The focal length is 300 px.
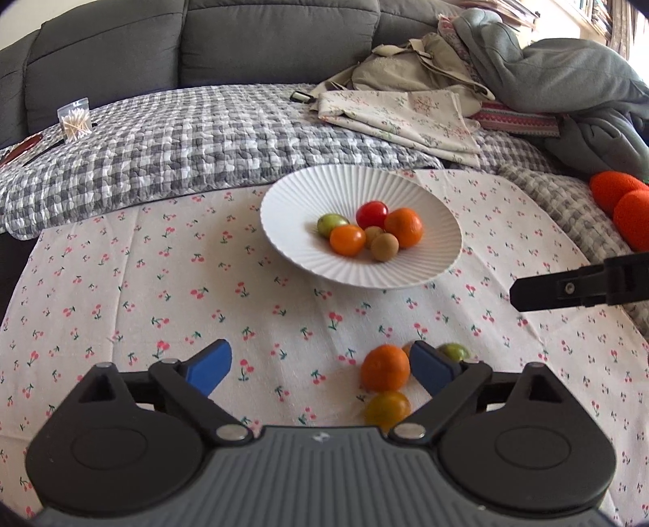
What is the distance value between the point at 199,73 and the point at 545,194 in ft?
2.88

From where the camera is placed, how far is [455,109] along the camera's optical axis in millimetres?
520

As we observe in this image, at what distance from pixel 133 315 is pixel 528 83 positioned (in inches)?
31.53

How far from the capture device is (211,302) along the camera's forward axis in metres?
0.26

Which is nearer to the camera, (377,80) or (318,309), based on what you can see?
(318,309)

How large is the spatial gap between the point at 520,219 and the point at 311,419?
41.0 centimetres

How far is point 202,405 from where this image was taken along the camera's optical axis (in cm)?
7.0

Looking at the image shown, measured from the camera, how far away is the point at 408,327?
0.847 feet

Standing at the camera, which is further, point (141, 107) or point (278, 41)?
point (278, 41)

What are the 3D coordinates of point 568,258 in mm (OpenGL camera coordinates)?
(360, 20, -328)

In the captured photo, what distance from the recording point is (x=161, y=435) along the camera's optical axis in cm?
5.3

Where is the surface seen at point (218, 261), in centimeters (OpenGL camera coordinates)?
(-10.3, 1.1, -29.5)

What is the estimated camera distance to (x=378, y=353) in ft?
0.68

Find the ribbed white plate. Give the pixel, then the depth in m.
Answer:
[283,194], 0.327 m

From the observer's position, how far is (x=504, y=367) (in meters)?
0.23

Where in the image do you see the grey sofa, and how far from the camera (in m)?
(243, 36), 0.624 m

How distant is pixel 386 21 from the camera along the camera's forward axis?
0.70 m

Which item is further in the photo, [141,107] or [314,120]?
[141,107]

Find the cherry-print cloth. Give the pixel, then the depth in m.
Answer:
(170,259), 0.292 m

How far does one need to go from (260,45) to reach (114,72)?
16.92 inches
